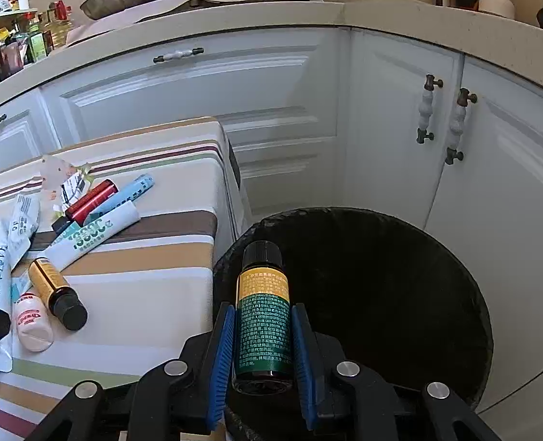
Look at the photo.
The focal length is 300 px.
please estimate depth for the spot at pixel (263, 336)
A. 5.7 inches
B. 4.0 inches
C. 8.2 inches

B

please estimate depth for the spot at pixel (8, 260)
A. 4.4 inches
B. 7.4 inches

B

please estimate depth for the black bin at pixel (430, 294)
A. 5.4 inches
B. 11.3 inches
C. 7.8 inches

B

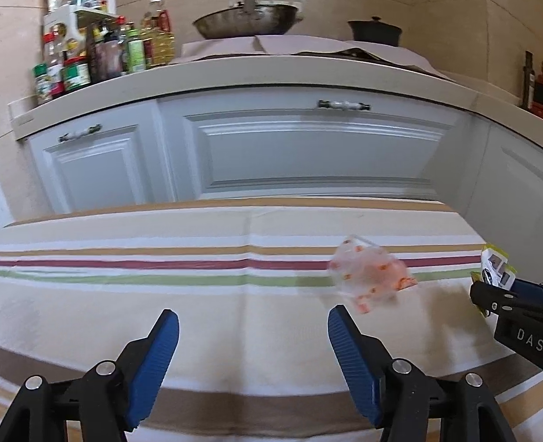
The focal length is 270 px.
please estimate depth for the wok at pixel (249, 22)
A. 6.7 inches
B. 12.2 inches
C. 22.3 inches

C

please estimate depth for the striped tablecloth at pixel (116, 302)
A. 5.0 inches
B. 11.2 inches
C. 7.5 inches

C

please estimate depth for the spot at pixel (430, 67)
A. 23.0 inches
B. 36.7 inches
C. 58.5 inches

A

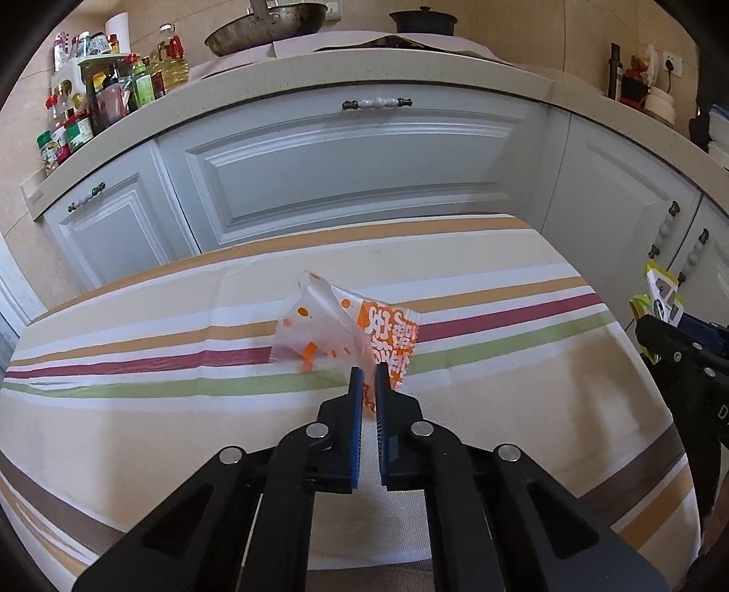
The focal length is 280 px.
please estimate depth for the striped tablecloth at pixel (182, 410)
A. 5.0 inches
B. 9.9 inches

A

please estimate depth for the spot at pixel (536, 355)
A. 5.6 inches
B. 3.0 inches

A

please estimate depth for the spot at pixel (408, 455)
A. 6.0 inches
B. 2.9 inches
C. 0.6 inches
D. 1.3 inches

B

